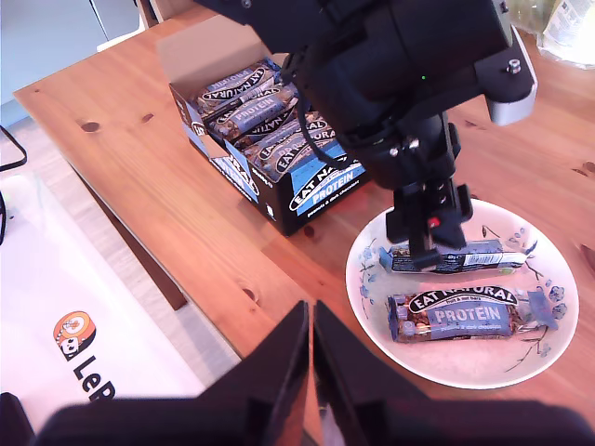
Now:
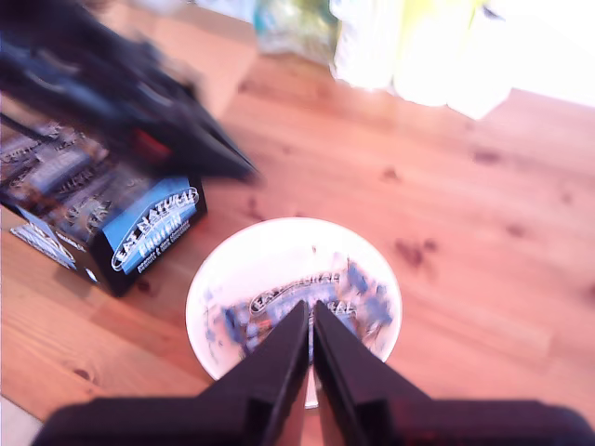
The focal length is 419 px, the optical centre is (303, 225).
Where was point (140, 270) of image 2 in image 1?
[309, 216]
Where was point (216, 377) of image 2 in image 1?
[365, 331]
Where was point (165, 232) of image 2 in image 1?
[337, 187]
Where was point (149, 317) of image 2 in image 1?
[310, 260]
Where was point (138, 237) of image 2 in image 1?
[315, 186]
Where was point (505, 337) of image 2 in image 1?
out of view
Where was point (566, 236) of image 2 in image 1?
out of view
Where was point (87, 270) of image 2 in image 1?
[268, 206]
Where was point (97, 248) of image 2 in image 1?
[282, 188]
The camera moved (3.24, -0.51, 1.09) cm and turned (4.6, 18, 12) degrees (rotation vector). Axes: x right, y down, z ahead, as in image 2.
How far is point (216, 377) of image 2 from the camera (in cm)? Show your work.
In image 1: (365, 331)
Lens distortion: small
Without the rotation = (365, 331) rotated by (-4.6, -18, -12) degrees = (258, 365)
Parallax in x = 258 - 216 = 42 px
Pixels from centre = 258 - 303 = -45 px
Depth = (focal length · move right - pixels from centre · move ahead) / parallax = (419 · 3.24 - (-45) · 1.09) / 42 = (1357.56 - (-49.05)) / 42 = 1406.61 / 42 = 33.5 cm
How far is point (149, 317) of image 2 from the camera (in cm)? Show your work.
In image 1: (310, 260)
Lens distortion: small
Without the rotation = (310, 260) rotated by (-4.6, -18, -12) degrees = (186, 308)
Parallax in x = 186 - 149 = 37 px
Pixels from centre = 186 - 303 = -117 px
Depth = (focal length · move right - pixels from centre · move ahead) / parallax = (419 · 3.24 - (-117) · 1.09) / 37 = (1357.56 - (-127.53)) / 37 = 1485.09 / 37 = 40.1 cm
